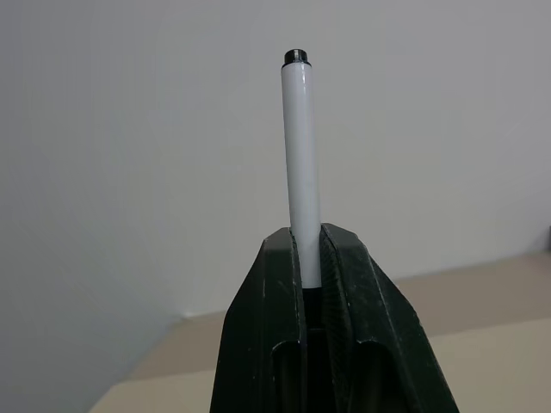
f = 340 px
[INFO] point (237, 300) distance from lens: 68 mm
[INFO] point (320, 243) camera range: 87 mm
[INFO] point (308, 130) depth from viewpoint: 92 mm
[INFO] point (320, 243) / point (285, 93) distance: 42 mm
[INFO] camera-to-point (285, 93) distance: 94 mm
